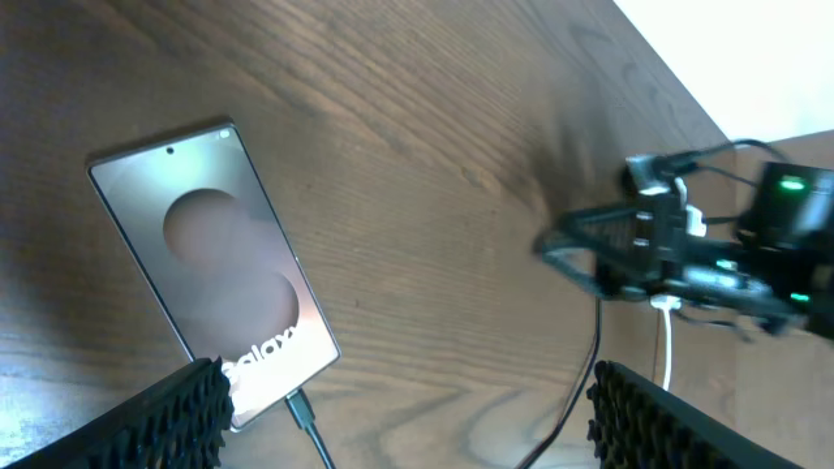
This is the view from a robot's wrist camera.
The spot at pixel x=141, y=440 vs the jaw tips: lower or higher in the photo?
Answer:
lower
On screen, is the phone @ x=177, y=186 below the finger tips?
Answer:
no
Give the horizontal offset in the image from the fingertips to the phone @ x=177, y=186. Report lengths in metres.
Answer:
0.129 to the left
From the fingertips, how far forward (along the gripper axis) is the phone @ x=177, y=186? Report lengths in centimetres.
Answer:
14.2
